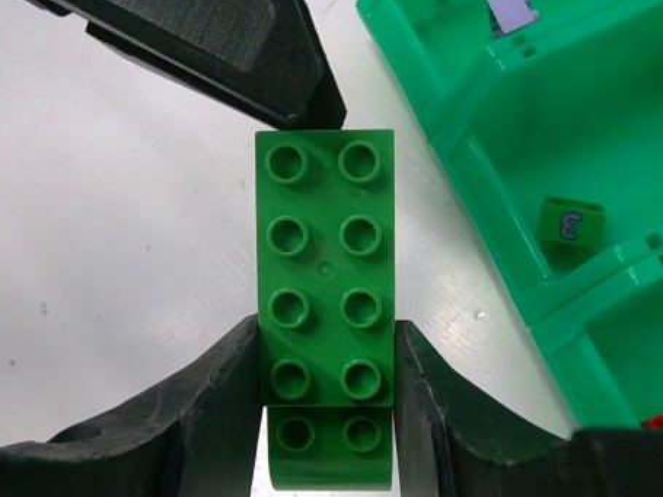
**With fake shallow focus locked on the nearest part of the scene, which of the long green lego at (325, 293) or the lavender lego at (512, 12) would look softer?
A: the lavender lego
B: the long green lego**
A

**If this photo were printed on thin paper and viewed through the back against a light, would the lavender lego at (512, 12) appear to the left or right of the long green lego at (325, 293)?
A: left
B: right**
A

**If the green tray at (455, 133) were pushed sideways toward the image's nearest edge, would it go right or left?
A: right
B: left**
A

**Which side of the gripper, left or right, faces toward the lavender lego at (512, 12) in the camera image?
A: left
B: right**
B

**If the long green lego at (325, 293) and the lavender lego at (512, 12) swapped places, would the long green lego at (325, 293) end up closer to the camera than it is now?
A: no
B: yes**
A

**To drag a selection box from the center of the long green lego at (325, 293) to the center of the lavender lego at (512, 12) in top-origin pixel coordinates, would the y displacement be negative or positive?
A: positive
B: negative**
B

